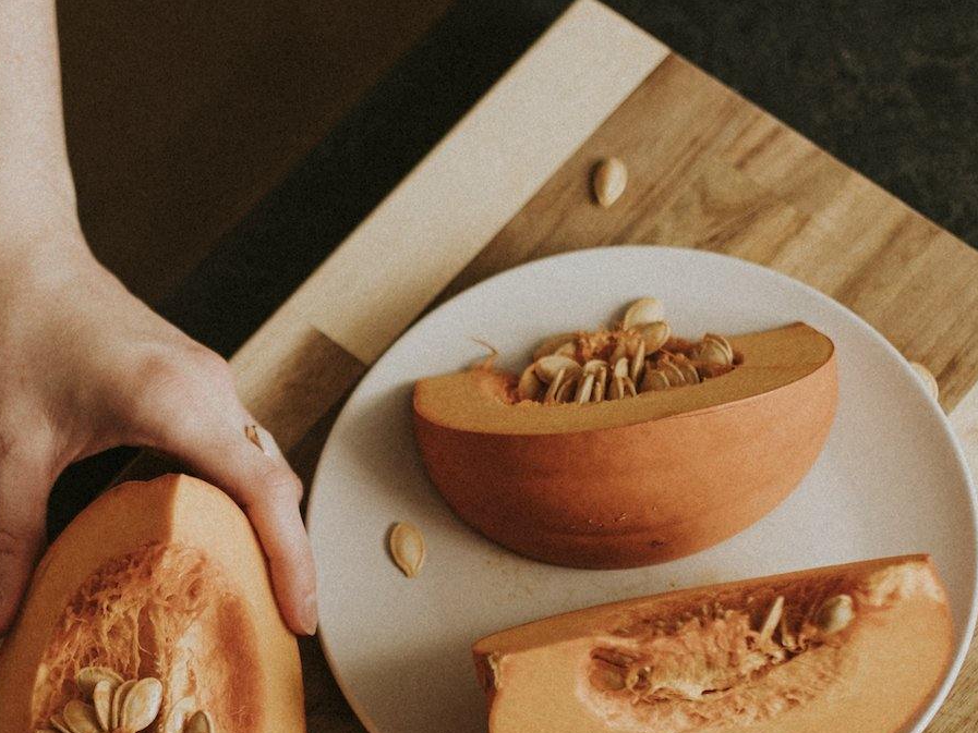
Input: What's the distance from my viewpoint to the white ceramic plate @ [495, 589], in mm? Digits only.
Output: 865
